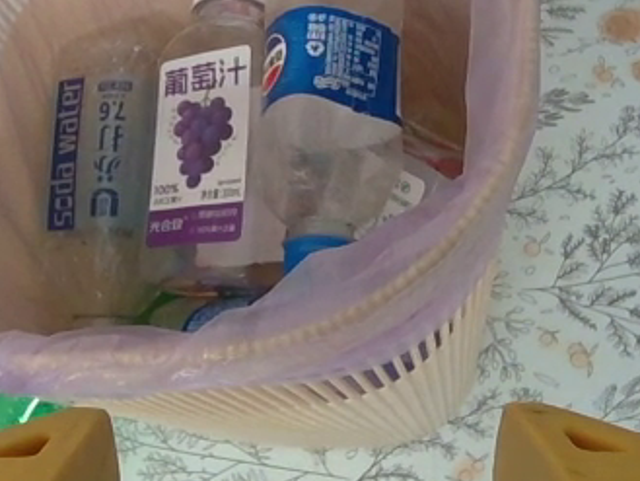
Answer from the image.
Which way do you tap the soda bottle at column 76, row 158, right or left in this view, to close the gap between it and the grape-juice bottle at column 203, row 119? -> Right
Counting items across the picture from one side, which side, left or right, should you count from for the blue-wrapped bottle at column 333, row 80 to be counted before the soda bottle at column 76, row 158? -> Right
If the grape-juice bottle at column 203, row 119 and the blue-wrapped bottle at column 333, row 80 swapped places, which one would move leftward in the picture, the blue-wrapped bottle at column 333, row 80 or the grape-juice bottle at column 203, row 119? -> The blue-wrapped bottle
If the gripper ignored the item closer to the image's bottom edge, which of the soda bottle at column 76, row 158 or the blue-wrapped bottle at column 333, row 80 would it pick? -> The blue-wrapped bottle
